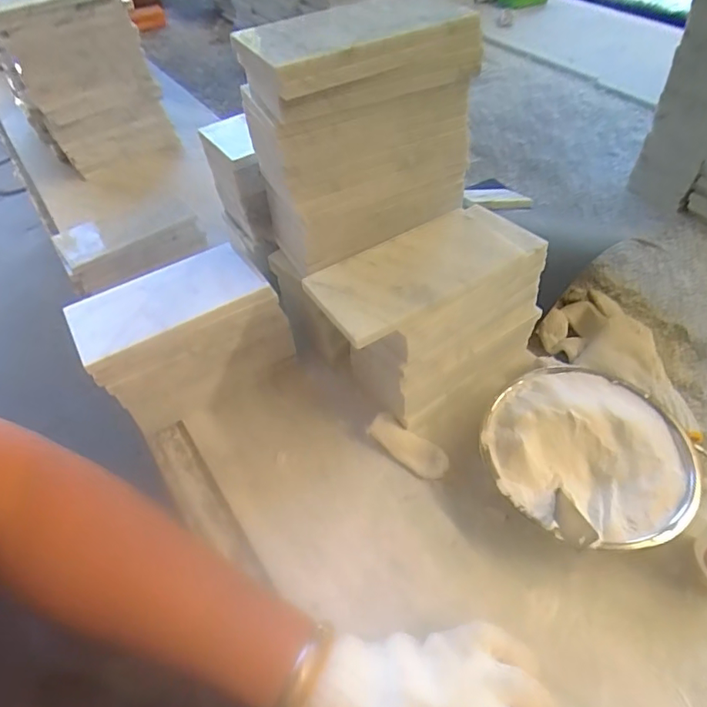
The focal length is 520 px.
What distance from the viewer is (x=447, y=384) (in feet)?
1.45

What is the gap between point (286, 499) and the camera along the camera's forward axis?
1.362 ft

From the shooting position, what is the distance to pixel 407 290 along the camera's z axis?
14.97 inches

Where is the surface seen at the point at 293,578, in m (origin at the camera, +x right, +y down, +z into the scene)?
(-0.043, 0.161, 0.374)

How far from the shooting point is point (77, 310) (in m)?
0.43

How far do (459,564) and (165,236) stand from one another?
48.2 centimetres

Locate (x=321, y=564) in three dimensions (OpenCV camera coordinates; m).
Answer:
(-0.023, 0.153, 0.378)

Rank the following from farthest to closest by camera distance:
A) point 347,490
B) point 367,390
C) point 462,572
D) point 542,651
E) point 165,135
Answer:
1. point 165,135
2. point 367,390
3. point 347,490
4. point 462,572
5. point 542,651

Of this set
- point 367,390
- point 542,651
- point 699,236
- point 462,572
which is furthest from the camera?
point 699,236

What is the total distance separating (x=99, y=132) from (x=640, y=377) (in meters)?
0.71

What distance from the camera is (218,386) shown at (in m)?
0.47

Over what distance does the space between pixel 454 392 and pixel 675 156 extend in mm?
422

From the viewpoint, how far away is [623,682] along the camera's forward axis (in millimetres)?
324

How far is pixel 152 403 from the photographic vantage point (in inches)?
17.57

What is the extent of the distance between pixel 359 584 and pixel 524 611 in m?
0.11

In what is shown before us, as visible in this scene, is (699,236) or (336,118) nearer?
(336,118)

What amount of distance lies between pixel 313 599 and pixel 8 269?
6.393 ft

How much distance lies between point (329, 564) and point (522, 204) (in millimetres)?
455

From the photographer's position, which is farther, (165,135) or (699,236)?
(165,135)

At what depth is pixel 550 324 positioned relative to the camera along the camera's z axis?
49.9 centimetres

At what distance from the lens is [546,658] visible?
1.089 feet

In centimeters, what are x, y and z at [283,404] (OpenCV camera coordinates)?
(-6.6, 4.8, 48.9)

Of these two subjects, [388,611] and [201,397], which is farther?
[201,397]
